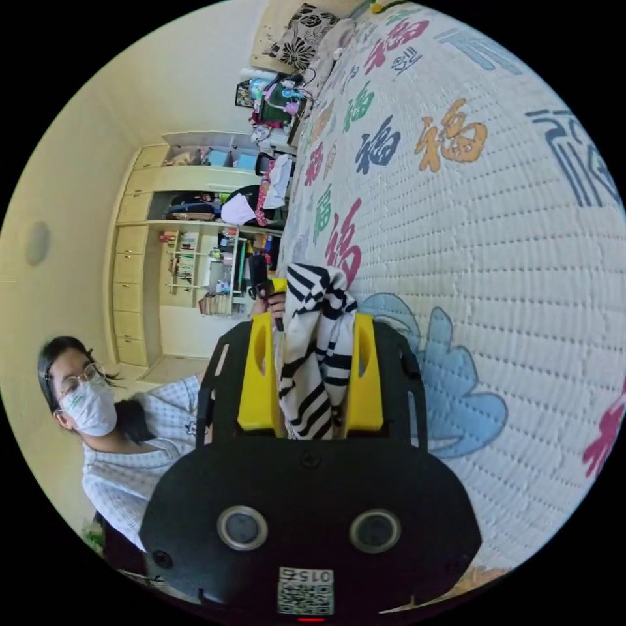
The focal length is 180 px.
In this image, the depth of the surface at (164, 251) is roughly 2.01 m.
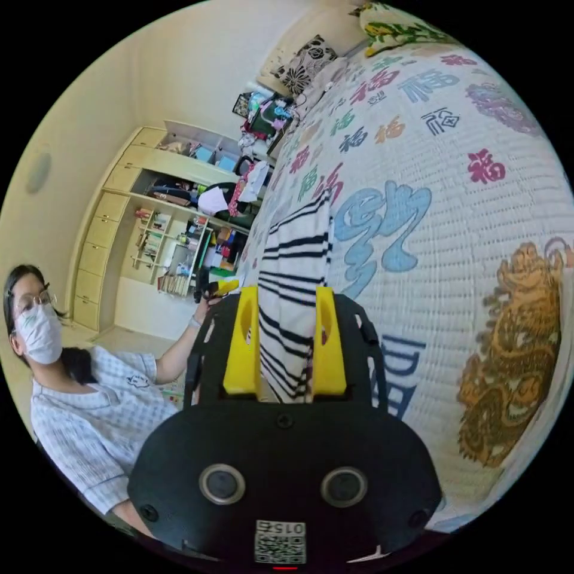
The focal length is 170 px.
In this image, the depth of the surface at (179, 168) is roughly 1.57 m.
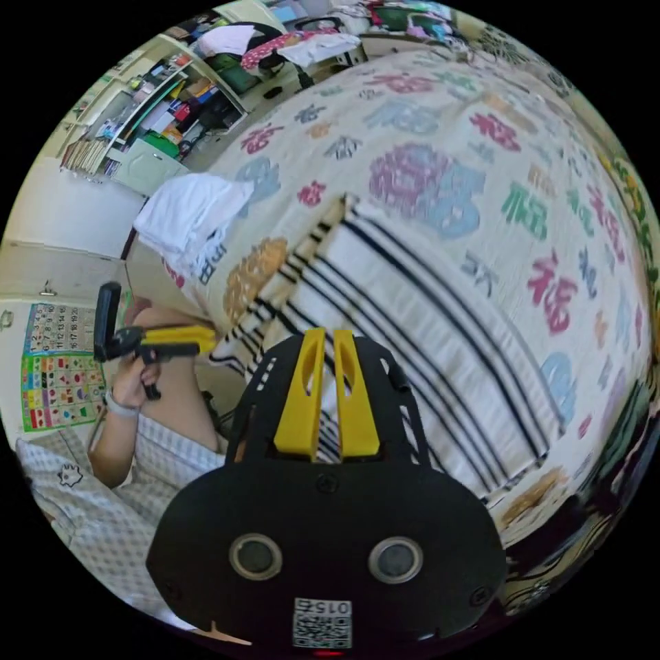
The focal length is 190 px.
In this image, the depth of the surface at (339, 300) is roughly 0.21 m.
